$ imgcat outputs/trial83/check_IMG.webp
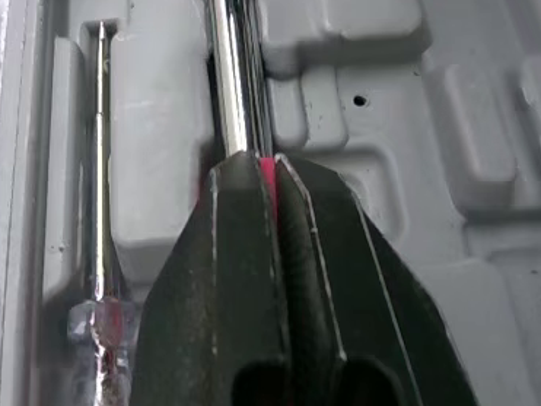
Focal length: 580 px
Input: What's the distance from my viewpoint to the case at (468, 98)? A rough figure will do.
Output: 11 centimeters
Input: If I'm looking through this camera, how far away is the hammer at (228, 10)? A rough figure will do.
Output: 12 centimeters
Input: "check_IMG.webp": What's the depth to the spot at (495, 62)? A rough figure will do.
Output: 12 centimeters
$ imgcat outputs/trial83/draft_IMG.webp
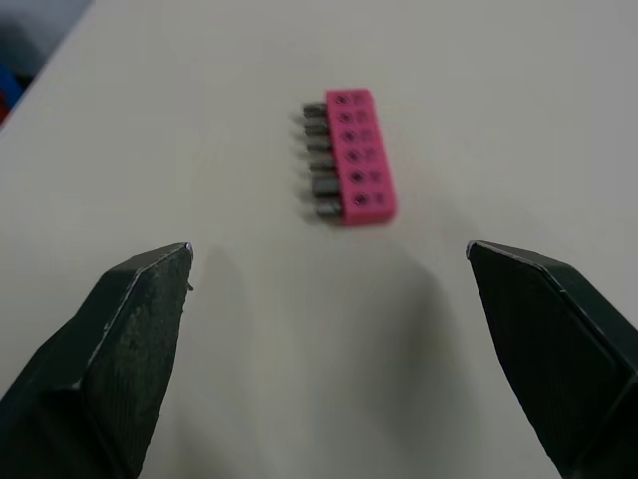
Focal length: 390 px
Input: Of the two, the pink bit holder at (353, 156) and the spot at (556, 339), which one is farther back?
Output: the pink bit holder at (353, 156)
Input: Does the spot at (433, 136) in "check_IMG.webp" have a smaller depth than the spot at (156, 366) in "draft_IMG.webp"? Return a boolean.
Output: false
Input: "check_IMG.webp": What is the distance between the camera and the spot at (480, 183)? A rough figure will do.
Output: 11 centimeters
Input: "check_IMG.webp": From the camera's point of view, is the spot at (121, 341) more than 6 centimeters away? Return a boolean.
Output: true
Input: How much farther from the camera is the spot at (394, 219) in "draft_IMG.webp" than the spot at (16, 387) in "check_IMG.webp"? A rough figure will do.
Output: 4 centimeters
